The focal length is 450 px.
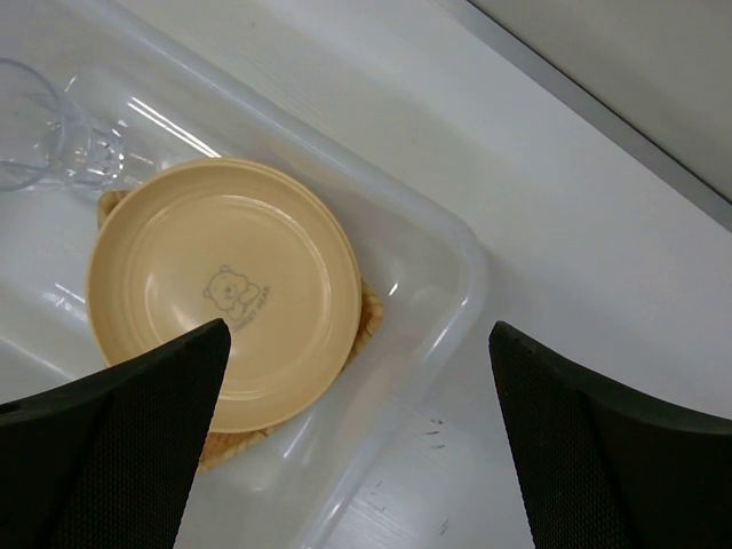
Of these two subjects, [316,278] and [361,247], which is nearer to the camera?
[316,278]

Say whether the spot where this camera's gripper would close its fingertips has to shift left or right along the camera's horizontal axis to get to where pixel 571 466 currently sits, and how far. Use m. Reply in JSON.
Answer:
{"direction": "right", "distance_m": 0.043}

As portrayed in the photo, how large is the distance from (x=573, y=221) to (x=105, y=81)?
16.36 inches

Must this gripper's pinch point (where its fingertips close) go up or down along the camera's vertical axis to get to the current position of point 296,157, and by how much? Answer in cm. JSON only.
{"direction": "up", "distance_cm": 8.9}

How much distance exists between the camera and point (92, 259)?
32.1 cm

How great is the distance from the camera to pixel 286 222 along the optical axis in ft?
1.09

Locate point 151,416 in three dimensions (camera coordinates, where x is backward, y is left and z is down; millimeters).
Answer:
(-99, 50, 32)

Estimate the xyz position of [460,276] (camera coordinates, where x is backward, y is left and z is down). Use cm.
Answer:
(-26.4, -4.9, 0.3)

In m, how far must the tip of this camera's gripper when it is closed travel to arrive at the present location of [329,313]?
0.19

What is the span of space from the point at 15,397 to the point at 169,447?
388mm

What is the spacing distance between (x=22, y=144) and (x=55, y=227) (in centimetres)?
7.1

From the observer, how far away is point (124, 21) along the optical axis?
0.25 meters

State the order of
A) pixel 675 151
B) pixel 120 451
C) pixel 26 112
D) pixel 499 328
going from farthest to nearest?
pixel 675 151, pixel 26 112, pixel 499 328, pixel 120 451

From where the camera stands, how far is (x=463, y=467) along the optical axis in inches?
15.80

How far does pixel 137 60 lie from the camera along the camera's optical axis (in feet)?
0.85

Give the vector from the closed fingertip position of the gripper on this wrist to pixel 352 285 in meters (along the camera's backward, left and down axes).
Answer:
(-0.176, 0.011, -0.009)

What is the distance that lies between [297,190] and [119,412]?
24.0 cm

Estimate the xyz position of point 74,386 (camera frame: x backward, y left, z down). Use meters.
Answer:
(-0.088, 0.059, 0.023)

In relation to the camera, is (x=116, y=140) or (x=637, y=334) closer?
(x=116, y=140)

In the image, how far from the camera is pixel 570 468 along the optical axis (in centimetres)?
8.6

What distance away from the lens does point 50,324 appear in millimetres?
382

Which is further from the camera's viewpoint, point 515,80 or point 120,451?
point 515,80

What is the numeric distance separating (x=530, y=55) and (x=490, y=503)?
0.40m

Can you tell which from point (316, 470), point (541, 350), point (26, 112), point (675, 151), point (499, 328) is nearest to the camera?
point (541, 350)

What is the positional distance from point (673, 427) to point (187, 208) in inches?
13.05

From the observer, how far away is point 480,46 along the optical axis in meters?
0.38

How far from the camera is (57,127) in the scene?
14.60 inches
